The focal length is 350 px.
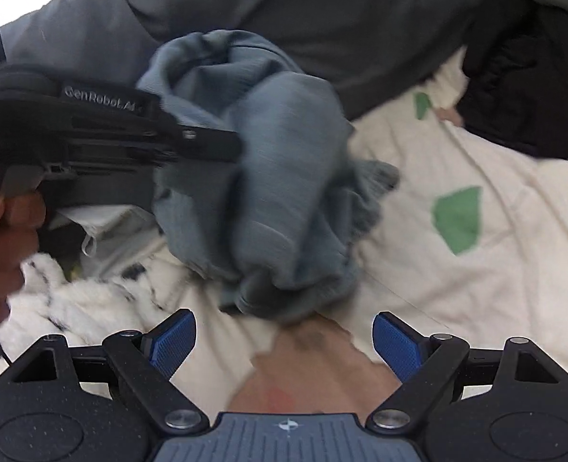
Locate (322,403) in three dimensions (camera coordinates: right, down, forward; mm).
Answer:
(32, 146, 278)

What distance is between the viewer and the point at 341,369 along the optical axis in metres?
0.294

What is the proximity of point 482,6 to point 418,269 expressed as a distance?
0.354 metres

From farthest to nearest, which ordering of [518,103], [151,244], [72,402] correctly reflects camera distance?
1. [151,244]
2. [518,103]
3. [72,402]

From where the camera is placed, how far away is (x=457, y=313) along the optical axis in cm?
27.1

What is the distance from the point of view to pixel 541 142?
0.291 m

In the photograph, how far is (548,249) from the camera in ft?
0.822

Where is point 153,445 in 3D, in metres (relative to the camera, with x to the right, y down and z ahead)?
(-0.022, 0.036, 0.049)

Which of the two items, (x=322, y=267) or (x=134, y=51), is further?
(x=134, y=51)

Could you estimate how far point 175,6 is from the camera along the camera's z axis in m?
0.372

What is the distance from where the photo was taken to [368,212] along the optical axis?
0.345 meters

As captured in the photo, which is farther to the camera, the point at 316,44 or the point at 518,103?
the point at 316,44

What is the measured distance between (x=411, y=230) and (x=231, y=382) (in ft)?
0.761

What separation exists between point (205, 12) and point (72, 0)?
0.650ft

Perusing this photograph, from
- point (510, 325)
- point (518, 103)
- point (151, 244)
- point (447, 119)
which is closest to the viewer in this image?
point (510, 325)

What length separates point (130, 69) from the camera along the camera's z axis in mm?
406

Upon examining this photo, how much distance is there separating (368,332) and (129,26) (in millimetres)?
461

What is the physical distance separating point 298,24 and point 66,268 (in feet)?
1.654

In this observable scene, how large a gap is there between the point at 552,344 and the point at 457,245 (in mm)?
131

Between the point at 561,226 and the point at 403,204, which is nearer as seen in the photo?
the point at 561,226

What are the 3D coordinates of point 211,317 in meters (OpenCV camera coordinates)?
(-0.081, 0.097, 0.388)

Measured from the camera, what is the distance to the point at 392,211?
1.208ft

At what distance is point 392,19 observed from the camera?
366mm
